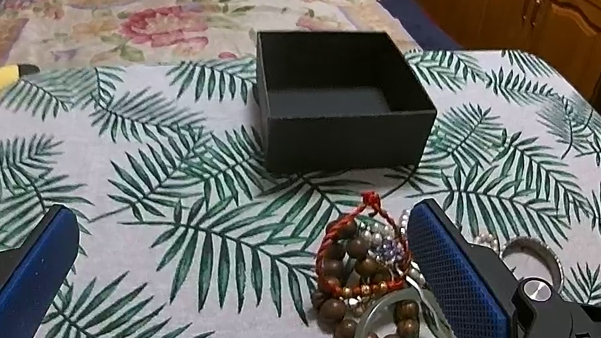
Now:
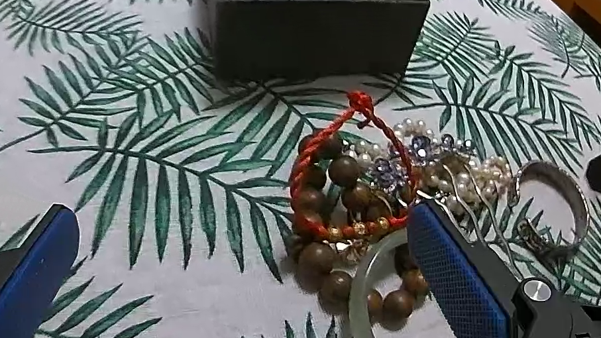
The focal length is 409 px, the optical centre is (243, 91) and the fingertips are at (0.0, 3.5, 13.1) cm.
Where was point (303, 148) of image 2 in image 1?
[328, 231]
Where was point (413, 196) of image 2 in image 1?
[408, 262]
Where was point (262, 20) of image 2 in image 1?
[302, 131]
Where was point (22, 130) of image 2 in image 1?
[112, 205]
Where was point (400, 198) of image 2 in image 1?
[398, 268]
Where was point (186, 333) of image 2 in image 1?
out of view
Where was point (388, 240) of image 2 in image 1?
[387, 297]
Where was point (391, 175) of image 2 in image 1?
[392, 251]
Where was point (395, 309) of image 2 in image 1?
out of view
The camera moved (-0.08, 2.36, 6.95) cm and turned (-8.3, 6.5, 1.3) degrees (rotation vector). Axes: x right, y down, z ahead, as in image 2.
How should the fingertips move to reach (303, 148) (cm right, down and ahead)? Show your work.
Same point in image 1: (328, 231)
Lens distortion: too large to triangulate
Depth ≈ 15.5 cm
Right of the camera = (x − centre x) × depth ÷ focal length = (303 − 243) × 15.5 ÷ 409 = 2.3 cm
Down from the camera = (y − centre y) × depth ÷ focal length = (148 − 91) × 15.5 ÷ 409 = 2.2 cm
Offset = (right, down, depth) − fingertips = (2.3, 2.2, 15.5) − (0.0, 3.5, 13.1) = (2.3, -1.3, 2.4) cm
If I closed now, would that point be between the fingertips? no
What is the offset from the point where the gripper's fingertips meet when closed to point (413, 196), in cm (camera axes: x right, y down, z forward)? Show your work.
Same point in image 1: (408, 262)
Lens distortion: too large to triangulate
Depth ≈ 16.4 cm
Right of the camera ≈ 7.5 cm
Down from the camera ≈ 4.6 cm
Offset = (right, down, depth) − fingertips = (7.5, 4.6, 16.4) − (0.0, 3.5, 13.1) = (7.5, 1.1, 3.3) cm
If I closed now, would that point be between the fingertips? no
